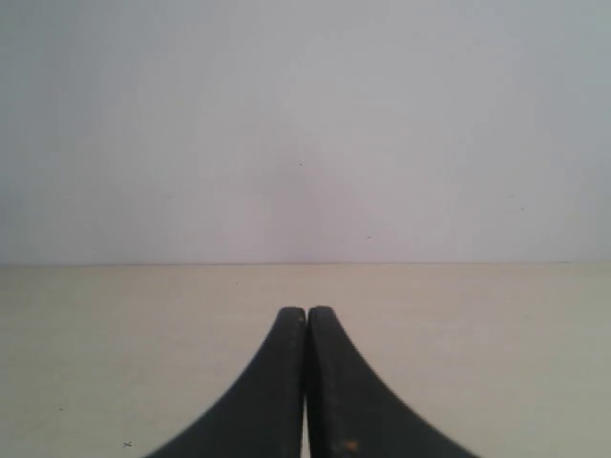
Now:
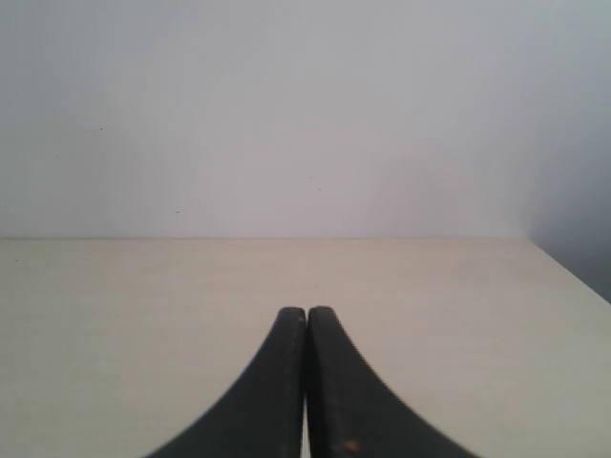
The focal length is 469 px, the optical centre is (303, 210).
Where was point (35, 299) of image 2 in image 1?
[259, 318]
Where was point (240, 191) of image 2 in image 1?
[436, 215]
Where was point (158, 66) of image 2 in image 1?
[354, 102]
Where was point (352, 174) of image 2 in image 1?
[567, 191]
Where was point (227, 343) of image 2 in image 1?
[437, 374]
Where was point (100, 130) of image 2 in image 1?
[305, 165]
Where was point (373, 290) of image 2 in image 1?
[605, 325]
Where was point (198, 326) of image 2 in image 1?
[404, 353]
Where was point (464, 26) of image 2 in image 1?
out of view
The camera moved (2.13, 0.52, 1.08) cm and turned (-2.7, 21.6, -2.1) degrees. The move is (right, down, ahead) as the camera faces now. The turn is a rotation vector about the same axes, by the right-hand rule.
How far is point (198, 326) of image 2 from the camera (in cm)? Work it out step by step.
Match in image 1: (404, 353)
Lens distortion: small
With the camera's turn undone = (404, 353) rotated by (2.7, -21.6, 2.1) degrees = (220, 328)
Shift in x = 220 - 198 = 22 px
Pixels from centre = 220 - 303 = -83 px
Depth = (focal length × move right - pixels from centre × move ahead) / shift = (469 × 2.13 - (-83) × 1.08) / 22 = (998.97 - (-89.64)) / 22 = 1088.61 / 22 = 49.5 cm
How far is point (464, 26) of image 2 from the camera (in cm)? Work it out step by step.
Match in image 1: out of view, so can't triangulate
Depth by eye ≈ 60.9 cm
